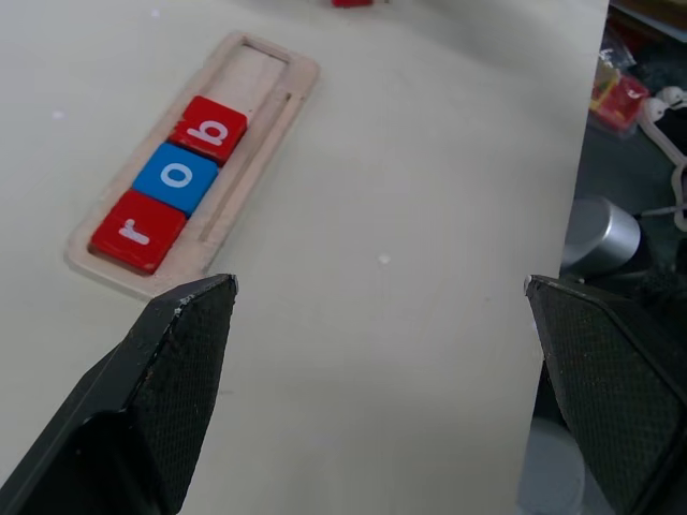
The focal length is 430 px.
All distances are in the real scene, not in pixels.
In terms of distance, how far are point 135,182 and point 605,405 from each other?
20.0 centimetres

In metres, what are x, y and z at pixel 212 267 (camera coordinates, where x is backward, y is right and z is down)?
(-0.196, -0.061, 0.004)

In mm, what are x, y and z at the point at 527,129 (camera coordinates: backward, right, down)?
(-274, 119, -85)

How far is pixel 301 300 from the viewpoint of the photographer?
19.8cm

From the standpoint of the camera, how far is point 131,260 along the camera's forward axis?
0.606ft

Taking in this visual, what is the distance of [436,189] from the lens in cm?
24.0

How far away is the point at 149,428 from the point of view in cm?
6.1

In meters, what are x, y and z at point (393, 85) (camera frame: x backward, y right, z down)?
(-0.263, 0.030, -0.109)

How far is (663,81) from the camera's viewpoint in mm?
1277

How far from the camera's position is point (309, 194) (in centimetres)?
22.1

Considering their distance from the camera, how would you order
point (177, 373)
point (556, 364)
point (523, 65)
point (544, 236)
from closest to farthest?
point (177, 373) → point (556, 364) → point (544, 236) → point (523, 65)

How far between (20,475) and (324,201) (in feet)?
0.60

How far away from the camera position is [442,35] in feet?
0.95

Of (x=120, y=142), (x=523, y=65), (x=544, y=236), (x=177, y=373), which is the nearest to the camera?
(x=177, y=373)

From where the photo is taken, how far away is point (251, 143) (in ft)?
0.73

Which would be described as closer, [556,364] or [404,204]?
[556,364]

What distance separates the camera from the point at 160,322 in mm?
71

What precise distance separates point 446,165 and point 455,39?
109 millimetres

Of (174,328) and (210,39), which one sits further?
(210,39)

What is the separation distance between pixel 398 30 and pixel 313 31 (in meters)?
0.06

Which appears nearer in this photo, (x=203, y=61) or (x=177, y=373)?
(x=177, y=373)

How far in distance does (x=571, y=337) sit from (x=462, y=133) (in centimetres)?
20.1

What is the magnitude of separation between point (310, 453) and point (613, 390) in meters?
0.13
